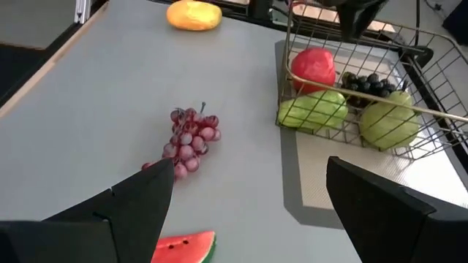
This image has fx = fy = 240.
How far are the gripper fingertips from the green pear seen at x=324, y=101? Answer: 22.4 cm
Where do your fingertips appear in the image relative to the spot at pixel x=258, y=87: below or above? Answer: below
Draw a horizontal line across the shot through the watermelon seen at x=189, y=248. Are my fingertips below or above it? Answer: above
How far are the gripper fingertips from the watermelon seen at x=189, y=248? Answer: 18.0 cm
